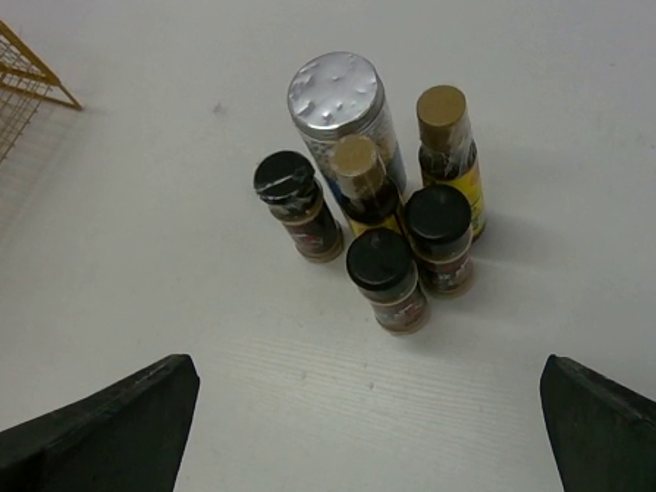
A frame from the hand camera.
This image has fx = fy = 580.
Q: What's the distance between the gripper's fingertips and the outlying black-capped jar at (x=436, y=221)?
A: roughly 21.2cm
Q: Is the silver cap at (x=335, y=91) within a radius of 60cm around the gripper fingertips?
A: yes
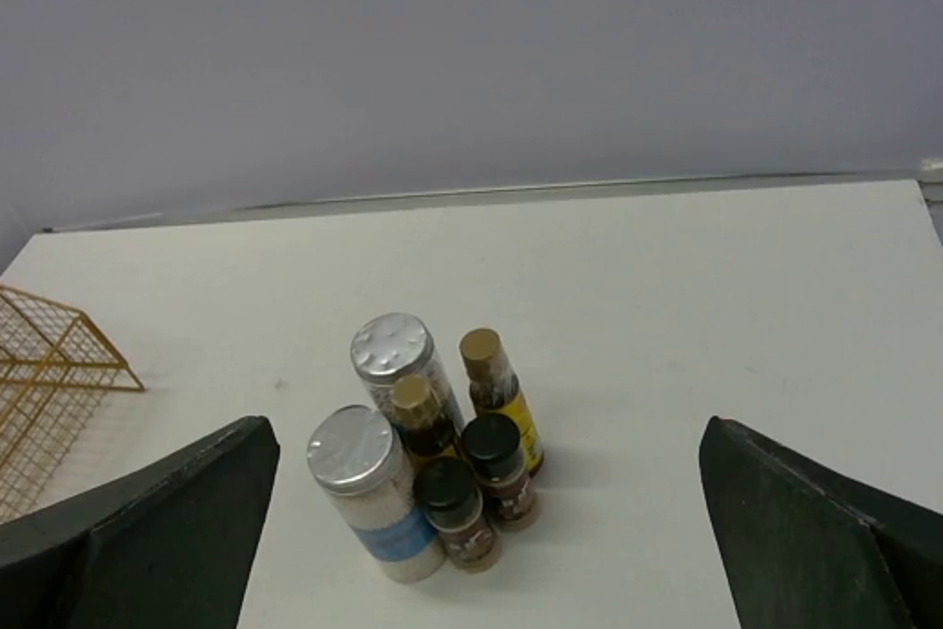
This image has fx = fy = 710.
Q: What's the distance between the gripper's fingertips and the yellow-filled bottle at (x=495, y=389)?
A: roughly 34.6cm
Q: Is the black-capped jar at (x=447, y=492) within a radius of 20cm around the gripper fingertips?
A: no
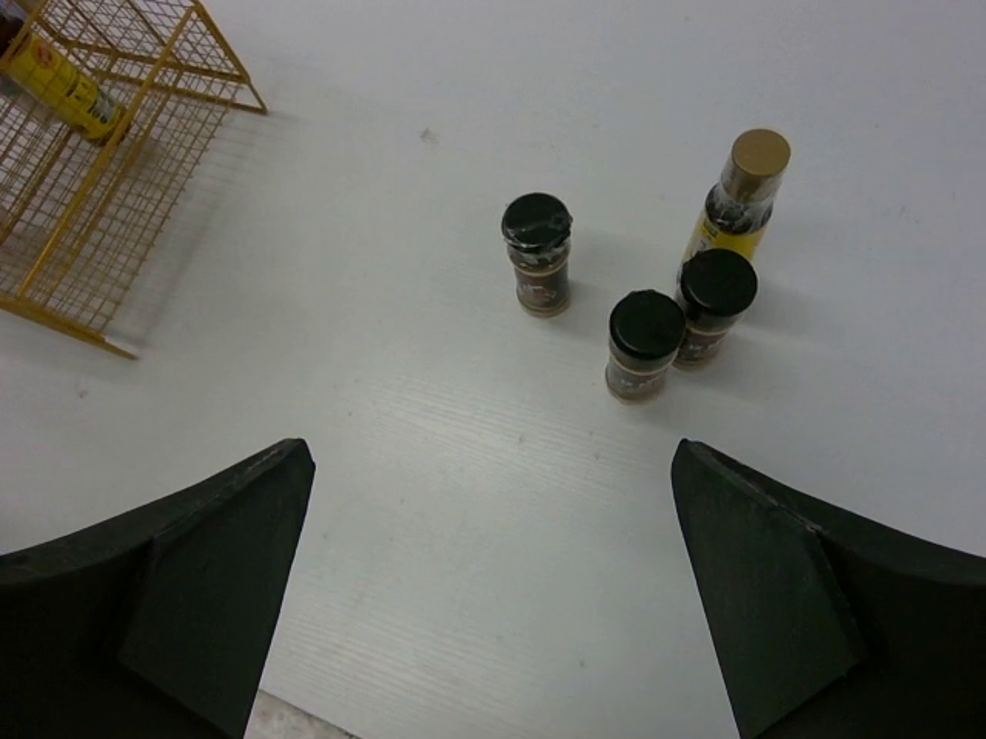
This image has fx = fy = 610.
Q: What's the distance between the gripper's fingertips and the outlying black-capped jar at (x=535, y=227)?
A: roughly 23.1cm
